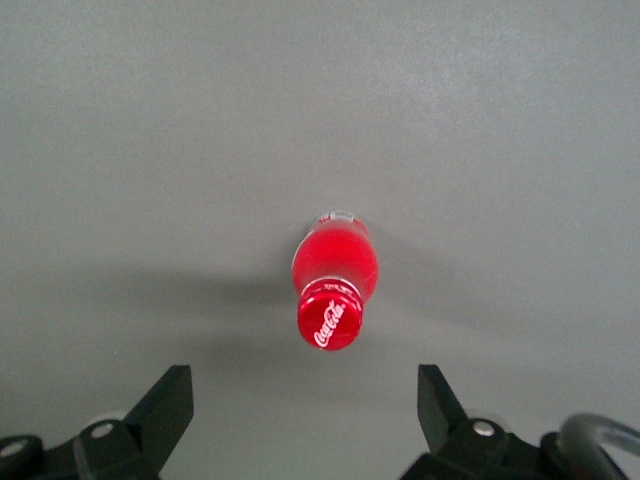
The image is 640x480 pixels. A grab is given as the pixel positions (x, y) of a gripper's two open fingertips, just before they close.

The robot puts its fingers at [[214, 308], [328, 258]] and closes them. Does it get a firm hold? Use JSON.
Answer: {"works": false, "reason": "finger_hits_object"}

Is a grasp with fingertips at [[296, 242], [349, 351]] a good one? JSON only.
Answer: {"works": true}

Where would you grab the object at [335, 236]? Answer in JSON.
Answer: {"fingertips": [[277, 281], [383, 279]]}

